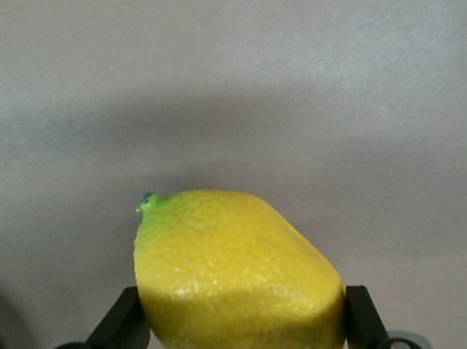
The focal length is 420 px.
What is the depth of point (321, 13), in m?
0.247
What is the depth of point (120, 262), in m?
0.268
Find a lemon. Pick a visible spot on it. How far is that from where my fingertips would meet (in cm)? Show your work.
Where the fingertips would meet: pixel (247, 298), depth: about 16.4 cm
Lemon: pixel (242, 298), depth: about 12.4 cm
Ahead = object depth - fingertip depth = 12.4 - 16.4 = -4.0 cm
Right of the fingertips: about 0.1 cm
Down from the fingertips: about -1.4 cm
Straight-line distance = sqrt(ahead^2 + right^2 + down^2) = sqrt((-4.0)^2 + 0.1^2 + (-1.4)^2) = 4.2 cm
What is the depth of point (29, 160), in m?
0.260
